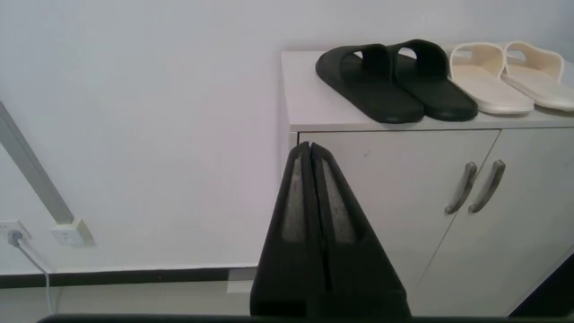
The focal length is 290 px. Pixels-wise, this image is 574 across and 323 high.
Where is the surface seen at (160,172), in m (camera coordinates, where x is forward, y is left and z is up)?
(0.655, 0.275, -0.016)

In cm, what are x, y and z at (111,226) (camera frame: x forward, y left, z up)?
(74.6, 44.1, -15.7)

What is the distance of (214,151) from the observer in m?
0.630

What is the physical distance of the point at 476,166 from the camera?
1.161ft

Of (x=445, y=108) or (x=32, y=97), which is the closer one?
(x=445, y=108)

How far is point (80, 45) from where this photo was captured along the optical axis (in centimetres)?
49.2

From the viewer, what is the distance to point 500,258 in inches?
19.34

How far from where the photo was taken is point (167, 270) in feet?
2.815

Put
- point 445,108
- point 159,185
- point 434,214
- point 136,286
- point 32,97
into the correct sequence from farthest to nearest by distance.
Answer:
1. point 136,286
2. point 159,185
3. point 32,97
4. point 434,214
5. point 445,108

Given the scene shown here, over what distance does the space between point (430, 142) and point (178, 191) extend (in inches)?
22.01

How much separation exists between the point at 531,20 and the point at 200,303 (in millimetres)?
1038

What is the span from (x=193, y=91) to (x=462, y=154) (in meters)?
0.459

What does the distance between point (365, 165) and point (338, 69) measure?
0.124 meters

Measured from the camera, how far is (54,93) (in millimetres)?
537

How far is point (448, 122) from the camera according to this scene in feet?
1.036

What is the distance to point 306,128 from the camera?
0.980ft

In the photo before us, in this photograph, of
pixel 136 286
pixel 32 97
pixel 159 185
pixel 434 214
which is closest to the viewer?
pixel 434 214

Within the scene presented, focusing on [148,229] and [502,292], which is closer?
[502,292]

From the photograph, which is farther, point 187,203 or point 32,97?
point 187,203

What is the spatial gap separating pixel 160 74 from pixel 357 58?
350 mm

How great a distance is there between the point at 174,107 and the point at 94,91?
14.4 cm

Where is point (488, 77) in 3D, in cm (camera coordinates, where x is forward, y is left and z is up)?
(38.5, -28.0, 12.0)

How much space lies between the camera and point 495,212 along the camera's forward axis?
41.5cm
